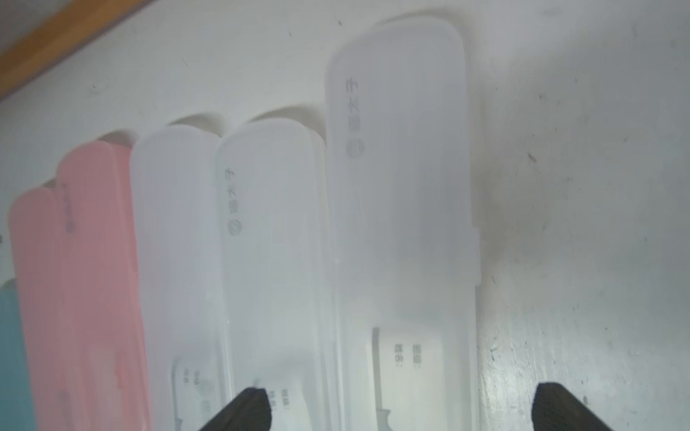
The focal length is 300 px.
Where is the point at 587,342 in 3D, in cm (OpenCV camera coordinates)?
(10.9, 5.3, 12.6)

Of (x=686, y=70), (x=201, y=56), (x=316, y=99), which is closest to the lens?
(x=686, y=70)

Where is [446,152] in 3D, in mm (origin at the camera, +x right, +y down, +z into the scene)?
(52, -29, 150)

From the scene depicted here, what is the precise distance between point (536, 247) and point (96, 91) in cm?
33.2

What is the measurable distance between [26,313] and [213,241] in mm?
214

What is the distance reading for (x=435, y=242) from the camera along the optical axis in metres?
0.151

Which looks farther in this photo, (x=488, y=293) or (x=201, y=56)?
(x=201, y=56)

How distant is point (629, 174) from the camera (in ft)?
0.393

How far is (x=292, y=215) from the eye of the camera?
183mm

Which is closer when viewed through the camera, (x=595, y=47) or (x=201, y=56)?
(x=595, y=47)

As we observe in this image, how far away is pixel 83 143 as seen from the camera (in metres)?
0.251

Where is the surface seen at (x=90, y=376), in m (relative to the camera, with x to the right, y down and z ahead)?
(-0.193, 0.115, 0.250)

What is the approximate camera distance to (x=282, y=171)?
0.183m

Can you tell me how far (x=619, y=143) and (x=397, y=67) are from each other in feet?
0.349

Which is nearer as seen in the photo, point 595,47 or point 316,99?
point 595,47

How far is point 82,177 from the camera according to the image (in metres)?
0.254

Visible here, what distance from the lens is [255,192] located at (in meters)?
0.190

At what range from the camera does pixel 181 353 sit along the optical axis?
21.2 centimetres

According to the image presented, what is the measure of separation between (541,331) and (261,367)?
6.01 inches

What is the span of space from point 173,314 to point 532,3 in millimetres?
269

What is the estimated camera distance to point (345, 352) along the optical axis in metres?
0.169

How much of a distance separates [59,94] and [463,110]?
33.2 centimetres

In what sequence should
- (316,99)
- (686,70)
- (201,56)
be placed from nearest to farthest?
(686,70) < (316,99) < (201,56)
